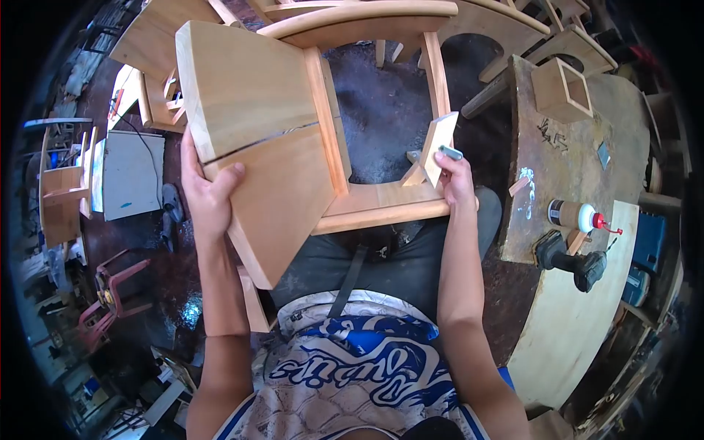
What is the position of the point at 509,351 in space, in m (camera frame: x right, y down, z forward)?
(1.129, 0.883, 1.175)

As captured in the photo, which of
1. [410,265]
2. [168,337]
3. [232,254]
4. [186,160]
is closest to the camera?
[186,160]

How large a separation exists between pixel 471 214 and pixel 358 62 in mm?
972

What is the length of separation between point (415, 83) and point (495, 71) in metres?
0.398

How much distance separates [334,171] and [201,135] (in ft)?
1.246

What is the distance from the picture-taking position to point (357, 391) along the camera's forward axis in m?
0.232

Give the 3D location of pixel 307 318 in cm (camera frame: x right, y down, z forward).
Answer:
(-10.1, 18.8, 45.1)

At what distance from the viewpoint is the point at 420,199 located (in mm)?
480

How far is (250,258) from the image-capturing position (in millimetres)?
280

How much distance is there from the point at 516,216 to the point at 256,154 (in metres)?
0.585

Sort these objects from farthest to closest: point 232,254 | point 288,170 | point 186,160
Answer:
point 288,170 > point 232,254 > point 186,160

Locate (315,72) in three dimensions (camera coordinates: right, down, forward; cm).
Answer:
(-9.0, -36.8, 42.5)

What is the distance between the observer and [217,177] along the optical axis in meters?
0.211

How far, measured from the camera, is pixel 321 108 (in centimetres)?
47.2

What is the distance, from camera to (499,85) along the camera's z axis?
516mm

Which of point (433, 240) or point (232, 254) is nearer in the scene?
point (232, 254)

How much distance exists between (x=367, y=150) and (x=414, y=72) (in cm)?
48.0

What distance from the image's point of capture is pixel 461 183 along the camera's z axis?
1.229 ft

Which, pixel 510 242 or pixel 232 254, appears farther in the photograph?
pixel 510 242

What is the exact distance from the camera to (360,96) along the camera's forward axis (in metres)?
0.916

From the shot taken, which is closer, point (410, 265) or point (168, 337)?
point (410, 265)

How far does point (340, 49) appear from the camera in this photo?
0.875 meters

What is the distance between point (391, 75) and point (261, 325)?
136.2cm
